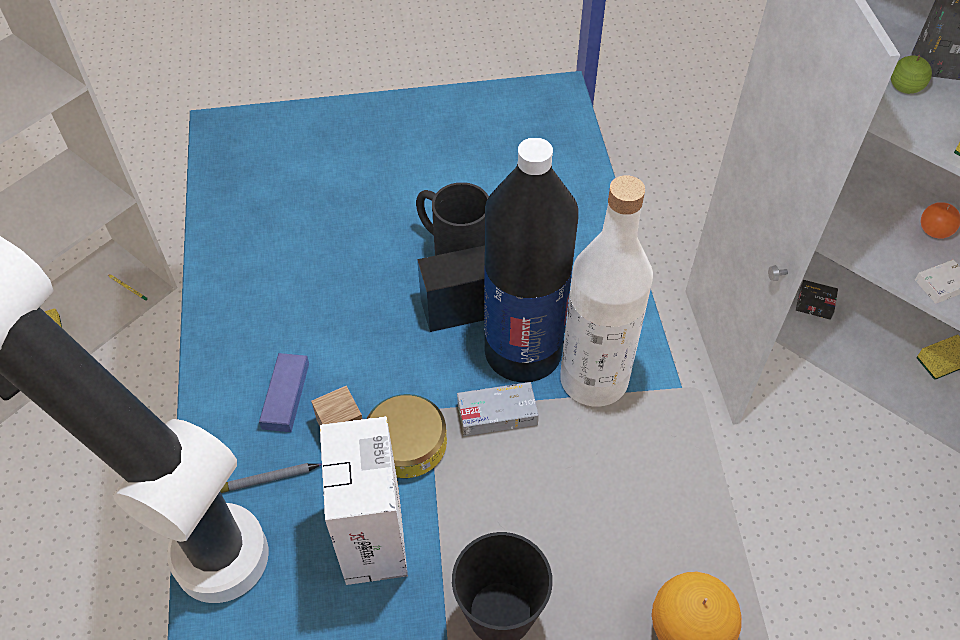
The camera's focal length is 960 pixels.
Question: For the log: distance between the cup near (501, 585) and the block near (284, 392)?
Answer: 31.2cm

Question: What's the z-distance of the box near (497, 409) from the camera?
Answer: 101.2cm

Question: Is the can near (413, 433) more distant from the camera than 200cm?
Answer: no

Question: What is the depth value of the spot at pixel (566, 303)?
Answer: 98.4cm

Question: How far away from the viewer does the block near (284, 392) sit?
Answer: 103.2cm

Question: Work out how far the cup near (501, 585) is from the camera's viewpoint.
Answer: 91.9cm

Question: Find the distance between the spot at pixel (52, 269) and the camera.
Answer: 226.7cm

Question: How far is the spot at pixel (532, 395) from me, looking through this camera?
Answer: 102.2cm

